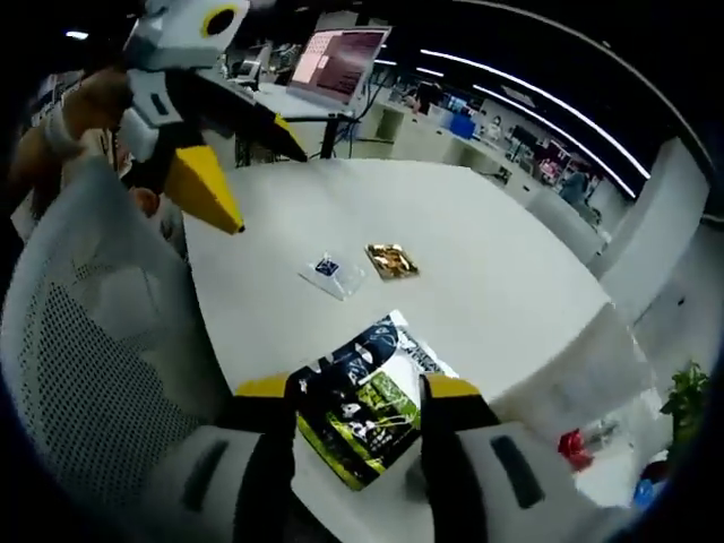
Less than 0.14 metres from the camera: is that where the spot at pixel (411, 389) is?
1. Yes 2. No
2. No

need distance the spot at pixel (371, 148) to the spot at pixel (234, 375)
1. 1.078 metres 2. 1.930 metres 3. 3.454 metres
3. 3.454 metres

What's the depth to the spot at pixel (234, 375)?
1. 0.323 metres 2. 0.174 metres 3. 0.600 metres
2. 0.174 metres

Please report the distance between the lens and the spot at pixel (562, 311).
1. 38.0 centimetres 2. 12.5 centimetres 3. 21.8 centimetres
1. 38.0 centimetres

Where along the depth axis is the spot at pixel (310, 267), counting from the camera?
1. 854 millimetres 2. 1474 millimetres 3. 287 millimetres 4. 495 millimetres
3. 287 millimetres

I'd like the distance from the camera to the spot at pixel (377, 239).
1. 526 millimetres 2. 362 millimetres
2. 362 millimetres

